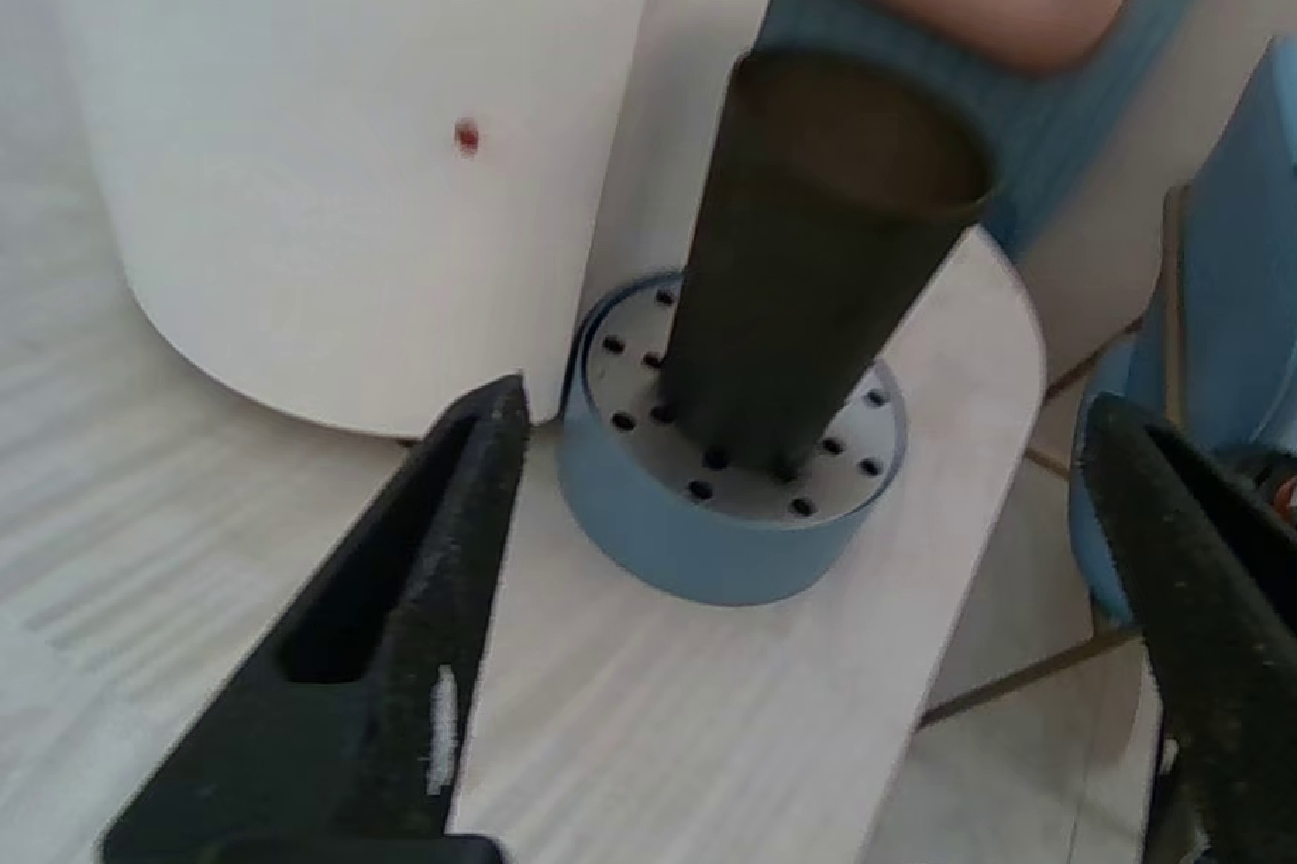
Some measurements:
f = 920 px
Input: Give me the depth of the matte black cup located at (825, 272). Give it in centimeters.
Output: Somewhere near 23.9 cm.
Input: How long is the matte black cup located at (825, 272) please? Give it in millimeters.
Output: It's 130 mm long.
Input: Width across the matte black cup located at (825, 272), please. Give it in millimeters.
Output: That'd be about 65 mm.
